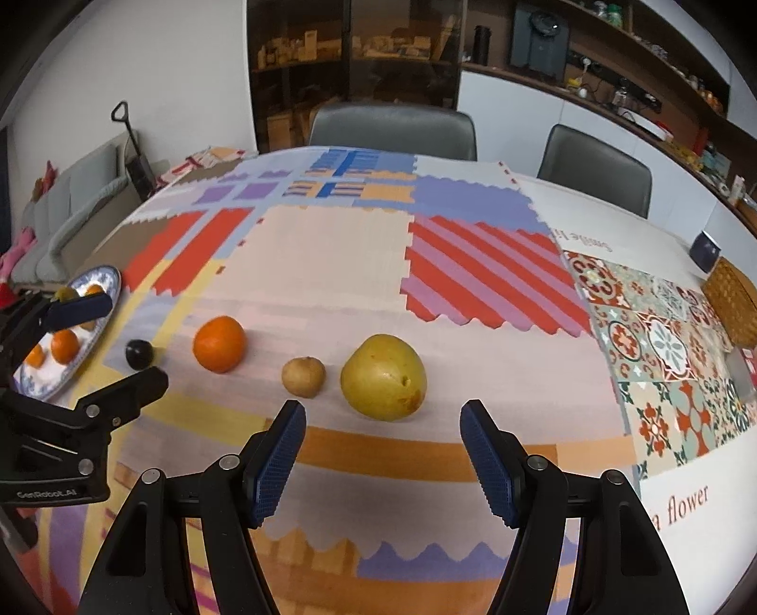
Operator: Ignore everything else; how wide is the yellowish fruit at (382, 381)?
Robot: Probably around 1.8 inches.
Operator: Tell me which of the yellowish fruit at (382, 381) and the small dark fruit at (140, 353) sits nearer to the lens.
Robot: Looks like the yellowish fruit.
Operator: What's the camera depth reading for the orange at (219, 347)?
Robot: It's about 6.7 inches away.
